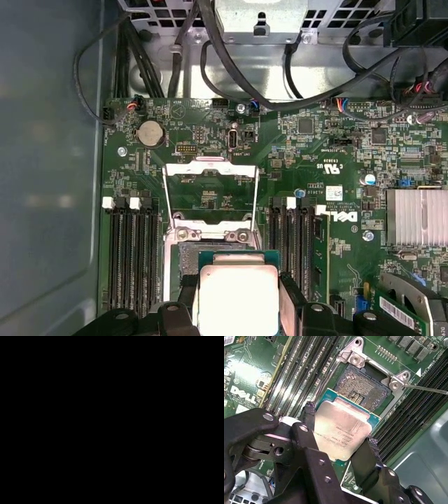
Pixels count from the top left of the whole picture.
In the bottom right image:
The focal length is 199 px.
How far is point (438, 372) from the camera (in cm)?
18.6
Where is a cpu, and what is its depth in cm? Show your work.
Position in the image: (340, 429)
Endpoints: (315, 412), (362, 442)
Apparent span = sqrt((362 - 315)^2 + (442 - 412)^2) = 56 px
Actual span ≈ 4.2 cm
Distance = focal length * actual span / apparent span = 199 * 4.2 / 56 = 14.9 cm
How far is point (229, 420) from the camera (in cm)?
8.7
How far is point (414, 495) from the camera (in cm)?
10.9
